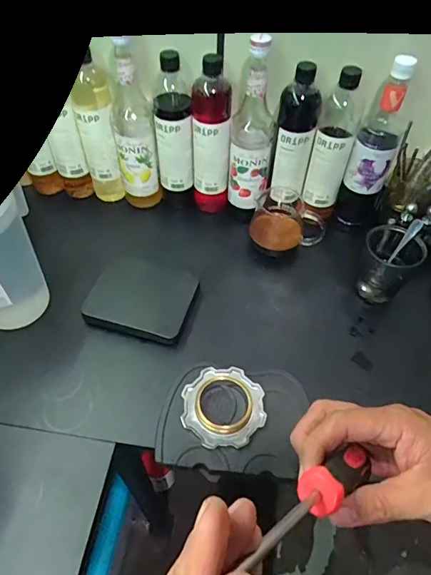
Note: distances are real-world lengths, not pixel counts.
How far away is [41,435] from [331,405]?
41.1cm

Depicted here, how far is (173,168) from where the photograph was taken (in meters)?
0.728

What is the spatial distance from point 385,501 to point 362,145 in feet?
1.729

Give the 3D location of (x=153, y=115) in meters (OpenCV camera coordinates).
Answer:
(-0.102, -0.279, 0.676)

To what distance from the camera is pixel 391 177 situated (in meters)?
0.682

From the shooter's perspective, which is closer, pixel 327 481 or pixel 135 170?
pixel 327 481

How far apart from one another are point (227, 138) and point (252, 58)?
0.125 metres

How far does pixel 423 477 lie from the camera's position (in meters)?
0.258

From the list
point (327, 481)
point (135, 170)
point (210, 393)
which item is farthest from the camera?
point (135, 170)

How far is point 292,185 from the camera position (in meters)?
0.709

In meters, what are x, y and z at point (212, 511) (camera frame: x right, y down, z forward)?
(-0.001, 0.078, 0.145)

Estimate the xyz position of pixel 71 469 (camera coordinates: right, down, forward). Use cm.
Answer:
(-18.4, 23.2, 53.1)

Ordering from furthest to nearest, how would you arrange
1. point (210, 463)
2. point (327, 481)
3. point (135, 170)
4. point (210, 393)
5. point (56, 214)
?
point (56, 214) > point (135, 170) > point (210, 393) > point (210, 463) > point (327, 481)

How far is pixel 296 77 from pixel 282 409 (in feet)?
1.526

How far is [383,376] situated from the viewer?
2.067 ft

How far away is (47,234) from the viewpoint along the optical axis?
2.647 feet

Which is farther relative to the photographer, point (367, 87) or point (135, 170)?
point (135, 170)

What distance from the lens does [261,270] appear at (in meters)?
0.724

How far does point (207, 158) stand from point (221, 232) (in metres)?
0.135

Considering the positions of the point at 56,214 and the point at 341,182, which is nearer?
the point at 341,182

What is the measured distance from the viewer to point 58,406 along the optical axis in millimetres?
581

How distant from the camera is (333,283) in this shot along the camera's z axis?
71.1 centimetres

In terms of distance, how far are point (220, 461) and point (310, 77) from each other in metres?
0.531
